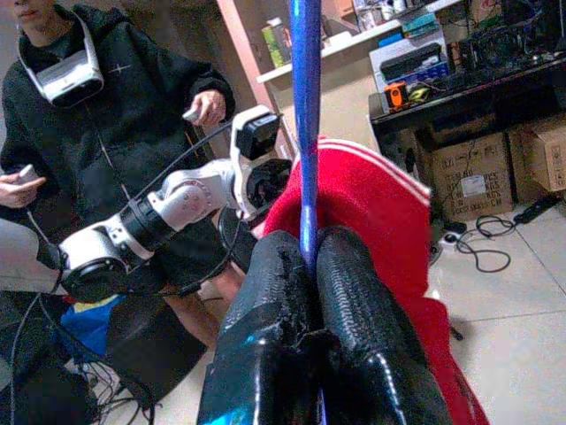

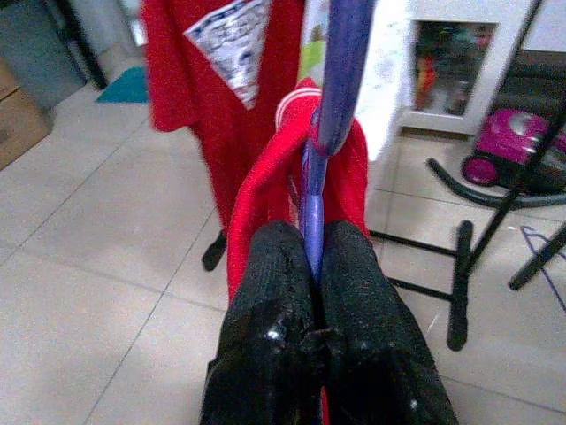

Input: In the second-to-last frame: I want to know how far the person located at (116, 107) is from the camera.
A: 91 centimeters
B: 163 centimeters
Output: A
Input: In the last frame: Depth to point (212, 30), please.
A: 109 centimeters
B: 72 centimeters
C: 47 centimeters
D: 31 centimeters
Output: C
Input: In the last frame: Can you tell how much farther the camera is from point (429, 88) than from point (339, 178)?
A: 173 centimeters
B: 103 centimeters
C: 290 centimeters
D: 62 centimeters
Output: B
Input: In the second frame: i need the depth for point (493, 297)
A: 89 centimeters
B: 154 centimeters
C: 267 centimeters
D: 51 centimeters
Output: A
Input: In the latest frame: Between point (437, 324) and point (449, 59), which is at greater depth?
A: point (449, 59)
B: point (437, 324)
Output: A
